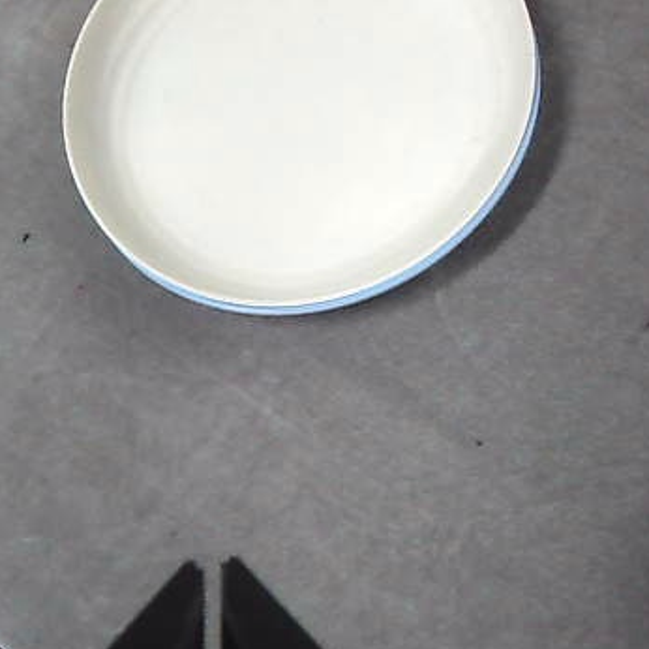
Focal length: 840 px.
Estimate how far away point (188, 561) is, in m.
0.343
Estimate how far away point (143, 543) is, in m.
0.352
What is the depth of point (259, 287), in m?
0.358
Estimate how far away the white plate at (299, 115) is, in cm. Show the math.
True size ≈ 20.4 cm
Opposite edges: (64, 125), (531, 125)
Size in the image = 531 − 64 = 467 px
Distance = focal length × true size ÷ size in the image = 840 × 20.4 ÷ 467 = 36.7 cm
